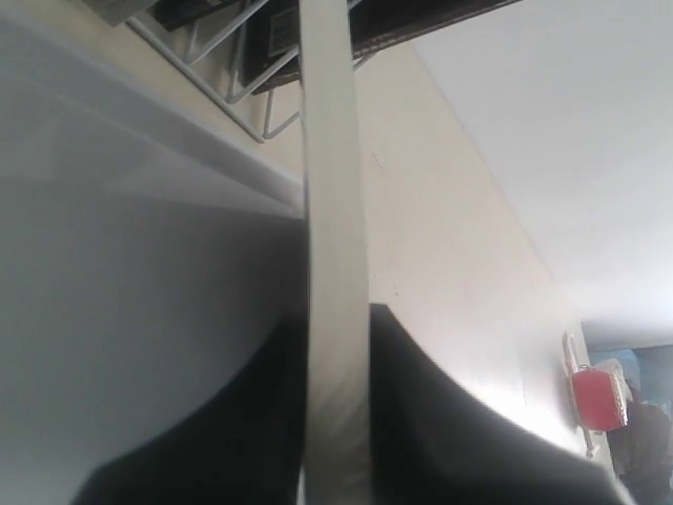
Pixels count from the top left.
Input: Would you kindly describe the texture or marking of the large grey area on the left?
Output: It looks smooth and plain, with a darker shaded area towards the middle of the photo.
Input: Looking at this photo, what's the depth of the spot at (77, 196)? Use a full sentence.
Output: In this image, the depth of the spot at (77, 196) is roughly 18.8 cm.
Input: Looking at this photo, what's the depth of the spot at (208, 239)? Use a full sentence.
Output: The z-distance from the camera to the spot at (208, 239) is 23.6 cm.
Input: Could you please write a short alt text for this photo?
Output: A tilted, close-up view past a pale vertical strip, with a grey surface on the left and a cream wall on the right.
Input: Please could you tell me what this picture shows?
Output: It shows a tilted indoor view with a pale strip running down the middle, a smooth grey surface, a wire rack holding something dark at the top, and a red object at the lower right.
Input: Camera distance of the point at (126, 274)? Use a full sentence.
Output: The z-distance from the camera to the point at (126, 274) is 19.5 cm.
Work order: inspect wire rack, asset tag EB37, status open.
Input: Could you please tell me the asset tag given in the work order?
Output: Asset tag EB37
